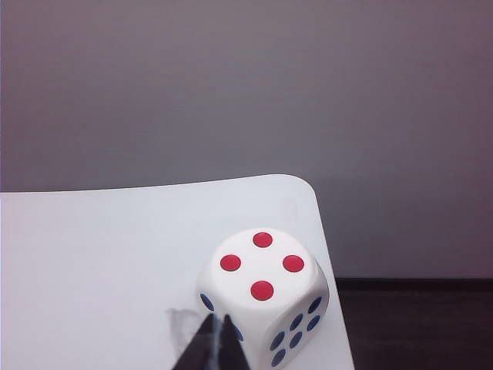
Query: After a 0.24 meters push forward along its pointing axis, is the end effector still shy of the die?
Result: No.
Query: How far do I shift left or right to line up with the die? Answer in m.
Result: About 0.016 meters right.
